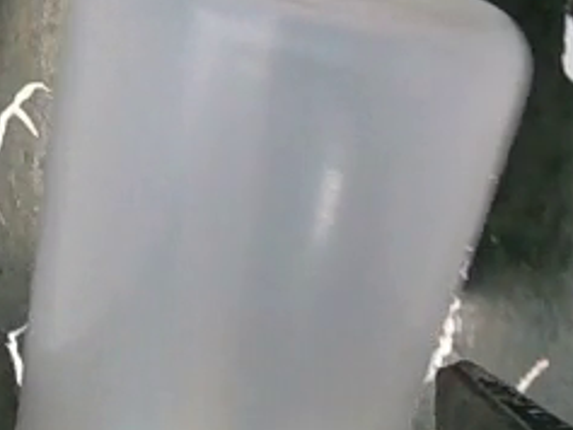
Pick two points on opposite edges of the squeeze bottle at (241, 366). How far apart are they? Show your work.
Actual span: about 5.3 cm
Edges: (26, 348), (421, 382)
Apparent span = sqrt((421 - 26)^2 + (382 - 348)^2) = 396 px
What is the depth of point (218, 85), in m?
0.101
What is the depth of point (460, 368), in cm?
14.3
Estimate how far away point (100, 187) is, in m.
0.111
